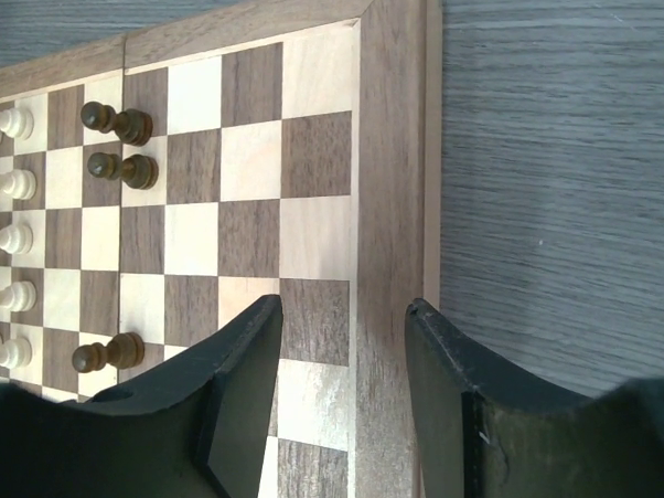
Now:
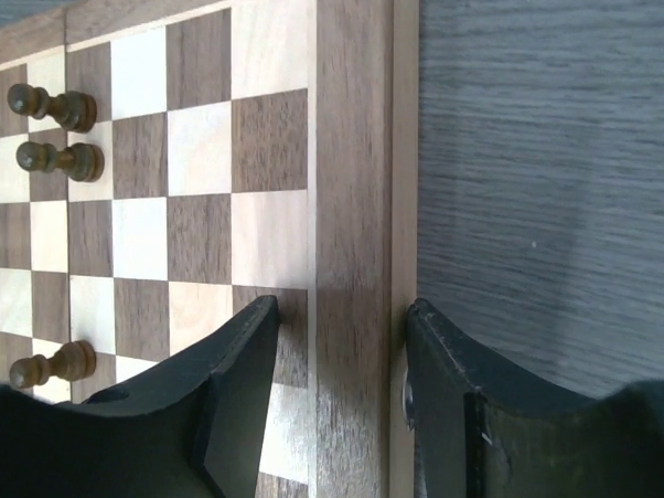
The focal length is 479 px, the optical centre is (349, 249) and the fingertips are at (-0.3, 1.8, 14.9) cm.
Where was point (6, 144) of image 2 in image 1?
[58, 155]
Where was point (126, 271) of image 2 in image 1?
[176, 268]
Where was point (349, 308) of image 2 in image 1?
[387, 295]
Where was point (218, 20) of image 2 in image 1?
[271, 52]
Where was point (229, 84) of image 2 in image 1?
[280, 106]
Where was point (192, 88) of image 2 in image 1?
[245, 109]
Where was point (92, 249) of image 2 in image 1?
[143, 248]
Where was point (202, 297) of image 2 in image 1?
[251, 290]
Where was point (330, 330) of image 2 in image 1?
[369, 314]
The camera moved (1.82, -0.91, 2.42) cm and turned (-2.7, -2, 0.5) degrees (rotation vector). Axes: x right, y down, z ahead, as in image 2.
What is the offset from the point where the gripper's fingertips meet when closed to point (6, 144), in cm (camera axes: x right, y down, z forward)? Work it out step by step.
Same point in image 1: (58, 155)
Lens distortion: small
Without the rotation = (58, 155) rotated by (2.7, 2, -0.5) degrees = (77, 136)
Parallax in x = 77 - 6 = 71 px
Pixels from centre = 77 - 349 = -272 px
Depth = (focal length · move right - pixels from centre · move ahead) / parallax = (479 · 1.82 - (-272) · 2.42) / 71 = (871.78 - (-658.24)) / 71 = 1530.02 / 71 = 21.5 cm
Right of the camera ≈ -15.6 cm
Down from the camera ≈ -4.8 cm
From the fingertips = (right, down, depth) - fingertips = (-15.6, -4.8, 21.5) - (-0.3, 1.8, 14.9) = (-15.3, -6.6, 6.6) cm
If I closed now, would that point be between the fingertips? no
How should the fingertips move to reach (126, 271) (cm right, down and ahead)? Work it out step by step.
Same point in image 1: (176, 268)
Lens distortion: small
Without the rotation = (176, 268) rotated by (2.7, 2, -0.5) degrees = (195, 247)
Parallax in x = 195 - 126 = 69 px
Pixels from centre = 195 - 349 = -154 px
Depth = (focal length · move right - pixels from centre · move ahead) / parallax = (479 · 1.82 - (-154) · 2.42) / 69 = (871.78 - (-372.68)) / 69 = 1244.46 / 69 = 18.0 cm
Right of the camera = (x - centre x) · depth / focal length = (126 - 349) · 18.0 / 479 = -8.4 cm
Down from the camera = (y - centre y) · depth / focal length = (271 - 249) · 18.0 / 479 = 0.8 cm
From the fingertips = (right, down, depth) - fingertips = (-8.4, 0.8, 18.0) - (-0.3, 1.8, 14.9) = (-8.1, -1.0, 3.1) cm
If I closed now, would that point be between the fingertips? no
